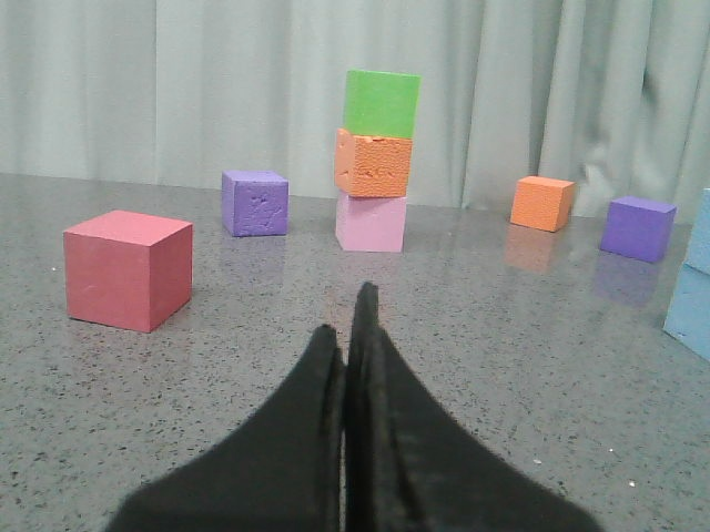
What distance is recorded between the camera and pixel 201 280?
1.482 feet

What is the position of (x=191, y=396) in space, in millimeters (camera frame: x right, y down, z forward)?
(-89, 84, 296)

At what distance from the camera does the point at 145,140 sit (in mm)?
755

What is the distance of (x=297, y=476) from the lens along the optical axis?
62 millimetres

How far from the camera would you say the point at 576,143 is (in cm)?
81.1

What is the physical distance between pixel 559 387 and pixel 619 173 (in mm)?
573

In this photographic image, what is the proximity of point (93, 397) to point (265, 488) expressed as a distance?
26.8 centimetres

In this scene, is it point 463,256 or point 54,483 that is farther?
point 463,256

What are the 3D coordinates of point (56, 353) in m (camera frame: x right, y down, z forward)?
(-0.178, 0.066, 0.325)

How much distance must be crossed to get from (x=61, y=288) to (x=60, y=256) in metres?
0.074

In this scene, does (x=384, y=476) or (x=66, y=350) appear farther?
(x=66, y=350)

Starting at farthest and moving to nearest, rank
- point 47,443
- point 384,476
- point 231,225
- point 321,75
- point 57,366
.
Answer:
point 321,75 > point 231,225 > point 57,366 > point 47,443 > point 384,476

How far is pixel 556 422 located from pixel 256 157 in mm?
577

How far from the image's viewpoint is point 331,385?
98 millimetres

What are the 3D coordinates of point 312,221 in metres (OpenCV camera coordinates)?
(-0.053, -0.025, 0.666)

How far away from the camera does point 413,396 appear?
8.9cm

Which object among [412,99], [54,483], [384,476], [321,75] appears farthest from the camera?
[321,75]

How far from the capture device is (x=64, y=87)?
73.2cm

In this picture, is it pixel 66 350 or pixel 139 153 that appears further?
pixel 139 153

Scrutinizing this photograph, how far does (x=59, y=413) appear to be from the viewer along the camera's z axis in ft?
0.893

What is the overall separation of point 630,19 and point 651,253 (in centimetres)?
34.5

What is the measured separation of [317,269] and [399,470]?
0.436 metres

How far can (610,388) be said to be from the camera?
1.127 feet
